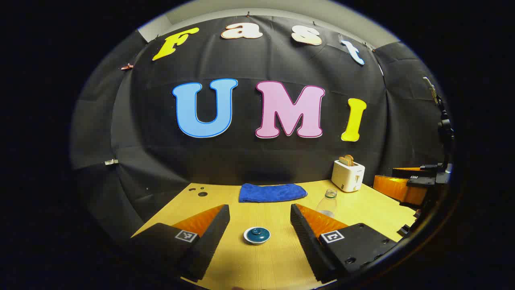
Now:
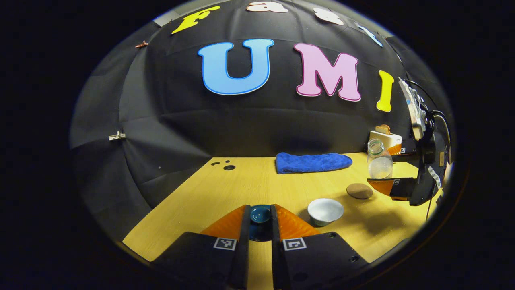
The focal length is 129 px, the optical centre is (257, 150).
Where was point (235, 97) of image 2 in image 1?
[204, 139]
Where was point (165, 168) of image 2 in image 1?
[151, 189]
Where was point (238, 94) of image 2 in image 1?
[206, 137]
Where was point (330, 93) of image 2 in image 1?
[289, 133]
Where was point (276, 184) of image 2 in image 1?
[235, 212]
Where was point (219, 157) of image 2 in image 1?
[196, 183]
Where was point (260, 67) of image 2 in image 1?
[224, 111]
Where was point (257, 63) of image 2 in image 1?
[221, 107]
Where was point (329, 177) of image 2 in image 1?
[280, 207]
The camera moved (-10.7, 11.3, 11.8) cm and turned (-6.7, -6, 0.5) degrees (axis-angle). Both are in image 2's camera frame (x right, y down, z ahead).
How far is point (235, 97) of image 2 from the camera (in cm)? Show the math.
Match in image 1: (204, 139)
Lens distortion: too large to triangulate
Estimated depth: about 49.6 cm
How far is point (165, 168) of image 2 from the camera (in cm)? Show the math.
Match in image 1: (151, 189)
Lens distortion: too large to triangulate
Estimated depth: about 57.2 cm
